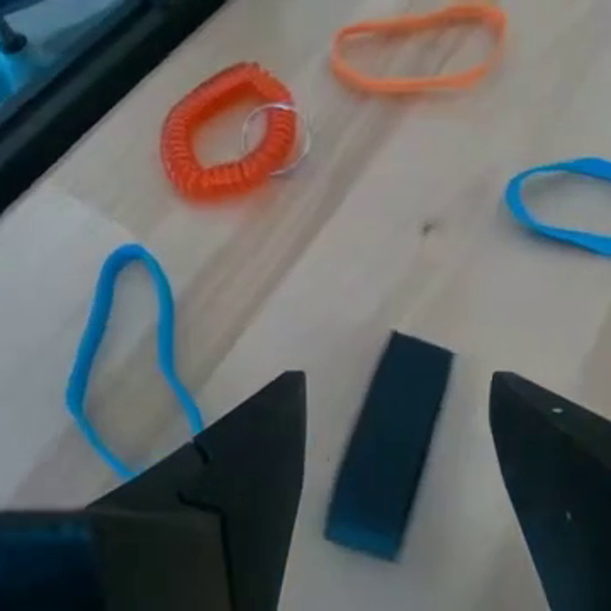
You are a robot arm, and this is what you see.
Relative to the orange coil, tell me if the small black clip is right or left in the image. right
relative to the small black clip, is the orange coil down or up in the photo up
Can you tell me if the small black clip is too wide for a gripper that opens to 0.3 inches? yep
